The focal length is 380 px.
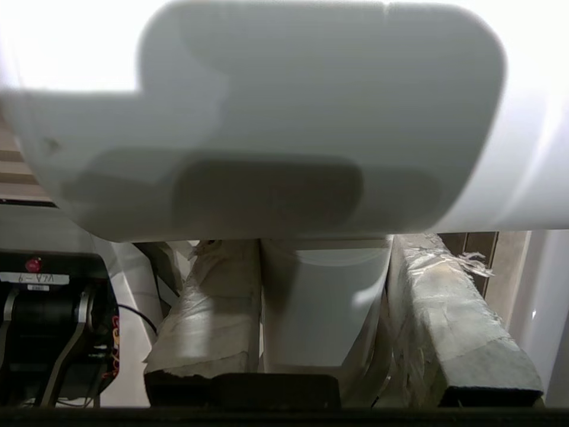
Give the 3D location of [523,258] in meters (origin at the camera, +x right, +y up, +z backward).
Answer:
(0.324, -0.061, -0.510)

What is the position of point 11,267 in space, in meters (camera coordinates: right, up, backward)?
(-0.519, -0.103, -0.722)

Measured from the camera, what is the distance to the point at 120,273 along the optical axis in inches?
29.29

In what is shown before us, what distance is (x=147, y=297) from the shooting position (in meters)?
0.766

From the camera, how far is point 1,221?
0.699 metres

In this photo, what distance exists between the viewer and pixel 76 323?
0.775 metres

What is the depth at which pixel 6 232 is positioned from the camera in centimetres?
70.3

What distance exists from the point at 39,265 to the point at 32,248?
0.036m

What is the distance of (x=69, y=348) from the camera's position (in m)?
0.762

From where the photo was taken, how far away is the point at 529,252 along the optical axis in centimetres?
50.7

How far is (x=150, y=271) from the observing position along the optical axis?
0.760 metres

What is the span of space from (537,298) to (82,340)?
0.820 m

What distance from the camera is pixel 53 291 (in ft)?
2.485

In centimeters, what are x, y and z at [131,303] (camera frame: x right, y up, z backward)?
(-30.2, -17.8, -75.1)
